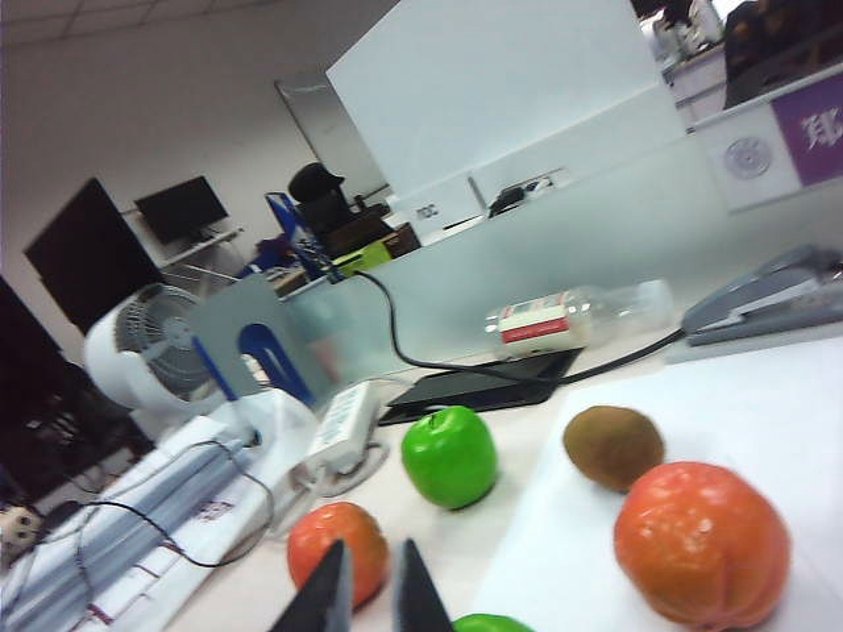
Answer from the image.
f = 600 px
- Distance of the apple at column 449, row 454 from the gripper fingertips?
- 0.382 m.
- Tell me whether the tomato at column 701, row 540 is left or right of the end effector.
- Right.
